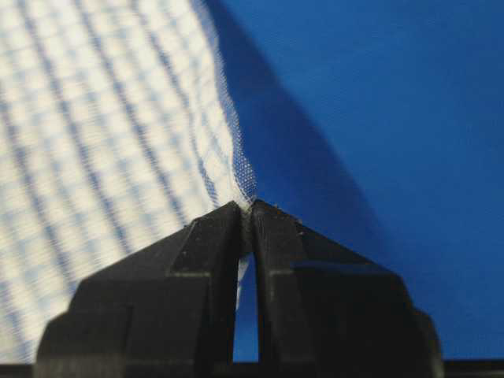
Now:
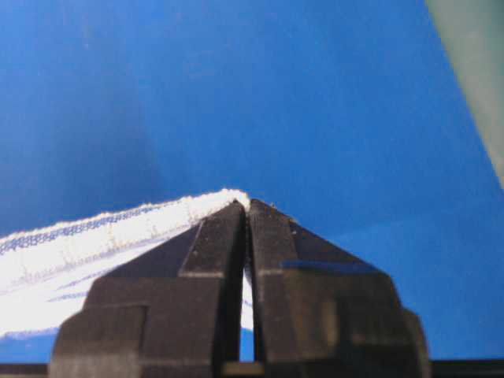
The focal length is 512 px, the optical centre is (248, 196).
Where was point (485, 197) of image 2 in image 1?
out of view
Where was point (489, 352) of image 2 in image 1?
out of view
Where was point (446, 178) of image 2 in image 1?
out of view
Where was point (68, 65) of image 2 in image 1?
out of view
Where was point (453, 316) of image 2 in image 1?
out of view
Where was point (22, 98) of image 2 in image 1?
out of view
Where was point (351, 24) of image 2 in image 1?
out of view
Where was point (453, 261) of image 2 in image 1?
out of view
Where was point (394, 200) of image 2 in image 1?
out of view
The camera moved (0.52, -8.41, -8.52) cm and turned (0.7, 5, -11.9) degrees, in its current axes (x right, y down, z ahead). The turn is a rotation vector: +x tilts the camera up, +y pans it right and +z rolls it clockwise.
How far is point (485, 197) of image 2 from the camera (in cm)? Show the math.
Same point in image 1: out of view, so can't triangulate
Depth by eye ≈ 35.7 cm
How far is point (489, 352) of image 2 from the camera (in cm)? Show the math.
Same point in image 1: out of view, so can't triangulate
Depth by eye ≈ 32.1 cm
